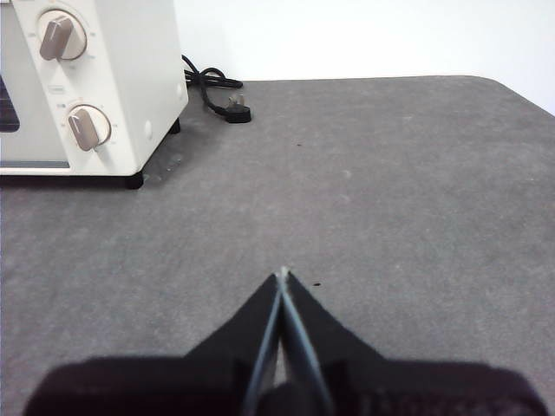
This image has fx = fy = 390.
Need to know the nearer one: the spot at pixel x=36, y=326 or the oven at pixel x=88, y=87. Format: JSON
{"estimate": "spot at pixel x=36, y=326"}
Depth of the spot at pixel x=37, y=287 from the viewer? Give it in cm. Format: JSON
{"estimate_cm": 29.0}
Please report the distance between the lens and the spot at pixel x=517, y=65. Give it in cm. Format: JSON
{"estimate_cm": 72.2}
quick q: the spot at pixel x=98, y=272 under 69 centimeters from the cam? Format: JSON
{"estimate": true}
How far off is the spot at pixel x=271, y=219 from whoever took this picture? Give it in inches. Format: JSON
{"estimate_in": 14.2}
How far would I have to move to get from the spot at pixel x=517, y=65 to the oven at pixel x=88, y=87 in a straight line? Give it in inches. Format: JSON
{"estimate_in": 28.8}
